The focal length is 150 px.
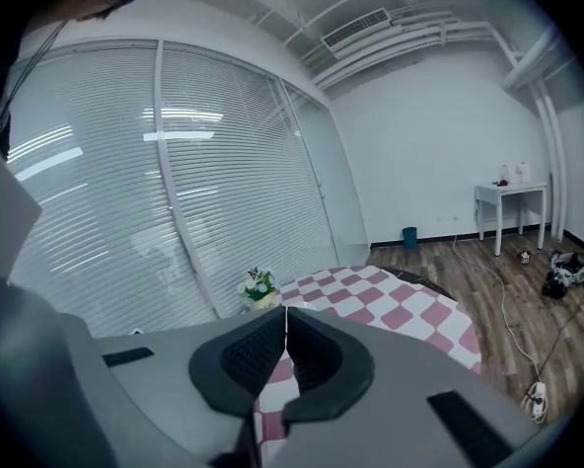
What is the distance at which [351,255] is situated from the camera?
1.69 m

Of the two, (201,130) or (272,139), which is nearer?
(201,130)

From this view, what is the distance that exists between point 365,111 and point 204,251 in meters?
2.72

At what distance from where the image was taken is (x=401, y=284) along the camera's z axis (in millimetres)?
454

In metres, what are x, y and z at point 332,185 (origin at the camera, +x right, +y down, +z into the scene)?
(0.438, -0.523, 1.531)

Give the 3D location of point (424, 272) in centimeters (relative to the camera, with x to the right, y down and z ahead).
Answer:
(149.9, 42.3, 134.3)

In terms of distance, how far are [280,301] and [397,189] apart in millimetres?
2273

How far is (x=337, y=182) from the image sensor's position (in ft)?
5.40

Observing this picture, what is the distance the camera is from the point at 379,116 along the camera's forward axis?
66.45 inches

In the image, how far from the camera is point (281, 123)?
1.05 metres

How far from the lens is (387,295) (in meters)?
0.44

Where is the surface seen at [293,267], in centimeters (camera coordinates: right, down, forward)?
(1.0, 21.5, 95.4)

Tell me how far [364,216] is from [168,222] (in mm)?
2496

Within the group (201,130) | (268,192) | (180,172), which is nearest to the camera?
(180,172)

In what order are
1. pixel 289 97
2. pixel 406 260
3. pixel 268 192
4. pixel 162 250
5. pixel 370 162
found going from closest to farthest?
1. pixel 162 250
2. pixel 268 192
3. pixel 289 97
4. pixel 406 260
5. pixel 370 162

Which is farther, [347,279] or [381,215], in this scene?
[381,215]

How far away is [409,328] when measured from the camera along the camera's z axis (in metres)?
0.29

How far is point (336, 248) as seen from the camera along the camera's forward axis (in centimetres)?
141.6

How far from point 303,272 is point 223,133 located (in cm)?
98.7

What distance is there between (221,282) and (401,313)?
68.4cm

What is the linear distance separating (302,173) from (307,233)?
0.49 metres

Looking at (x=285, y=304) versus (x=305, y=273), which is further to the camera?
(x=305, y=273)

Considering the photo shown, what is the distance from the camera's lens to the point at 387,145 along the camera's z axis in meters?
1.79
